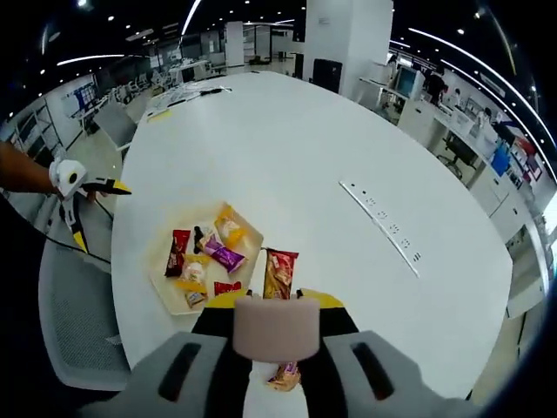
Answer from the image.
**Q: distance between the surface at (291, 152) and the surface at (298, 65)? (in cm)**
about 342.5 centimeters

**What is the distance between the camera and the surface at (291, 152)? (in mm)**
about 504 millimeters

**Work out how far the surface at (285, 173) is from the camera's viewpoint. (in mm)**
about 446 millimeters

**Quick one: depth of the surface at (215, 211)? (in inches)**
about 13.7 inches

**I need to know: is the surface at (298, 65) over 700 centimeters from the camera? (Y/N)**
N

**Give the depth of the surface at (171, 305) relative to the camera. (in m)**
about 0.244 meters

